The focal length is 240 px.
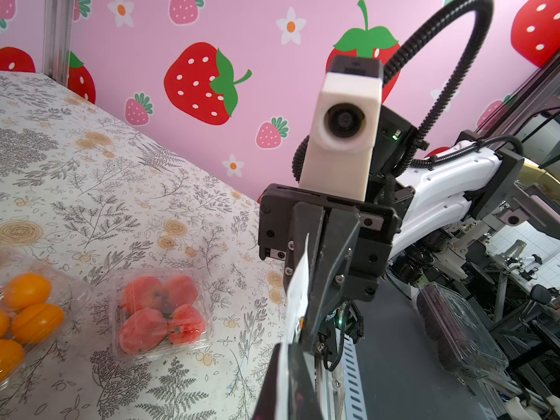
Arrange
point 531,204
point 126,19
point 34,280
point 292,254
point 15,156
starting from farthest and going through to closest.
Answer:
point 126,19
point 531,204
point 15,156
point 34,280
point 292,254

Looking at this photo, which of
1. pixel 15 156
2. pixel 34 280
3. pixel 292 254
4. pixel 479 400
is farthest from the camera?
pixel 479 400

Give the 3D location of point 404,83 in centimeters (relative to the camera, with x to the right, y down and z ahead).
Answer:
(27.8, -26.4, 52.1)

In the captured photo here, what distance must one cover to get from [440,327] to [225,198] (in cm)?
56.2

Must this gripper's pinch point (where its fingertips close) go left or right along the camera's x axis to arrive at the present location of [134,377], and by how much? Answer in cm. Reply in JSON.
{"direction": "left", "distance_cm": 14.7}

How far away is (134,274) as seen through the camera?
31.4 centimetres

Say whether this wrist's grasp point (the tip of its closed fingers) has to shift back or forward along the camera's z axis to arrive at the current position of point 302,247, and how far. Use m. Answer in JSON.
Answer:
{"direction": "forward", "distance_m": 0.036}

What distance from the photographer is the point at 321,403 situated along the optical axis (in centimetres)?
29.9

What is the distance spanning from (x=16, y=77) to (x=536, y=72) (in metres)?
1.095

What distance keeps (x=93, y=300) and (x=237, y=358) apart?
17.7 cm

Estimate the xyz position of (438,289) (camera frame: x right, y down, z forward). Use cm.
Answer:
(38.5, 18.3, 54.8)

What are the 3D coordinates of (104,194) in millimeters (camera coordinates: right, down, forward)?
(-285, -22, 399)

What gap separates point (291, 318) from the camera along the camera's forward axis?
0.324 feet

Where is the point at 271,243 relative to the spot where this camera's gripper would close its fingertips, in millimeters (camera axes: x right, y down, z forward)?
(-10, -30, 80)

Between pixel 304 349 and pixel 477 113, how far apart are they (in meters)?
0.661

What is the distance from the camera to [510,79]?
0.486 meters

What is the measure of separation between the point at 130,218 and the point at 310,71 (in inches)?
18.37

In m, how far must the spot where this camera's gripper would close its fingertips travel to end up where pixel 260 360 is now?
0.253

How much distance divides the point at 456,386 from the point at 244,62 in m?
0.800

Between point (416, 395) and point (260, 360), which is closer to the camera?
point (260, 360)

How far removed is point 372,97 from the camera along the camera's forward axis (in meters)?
0.132

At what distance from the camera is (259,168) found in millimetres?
653

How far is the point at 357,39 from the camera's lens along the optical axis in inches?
19.95

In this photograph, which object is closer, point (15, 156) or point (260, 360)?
point (260, 360)

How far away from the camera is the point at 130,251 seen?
13.41 inches

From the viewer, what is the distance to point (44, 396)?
0.197 meters

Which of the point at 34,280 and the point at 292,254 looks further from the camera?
the point at 34,280
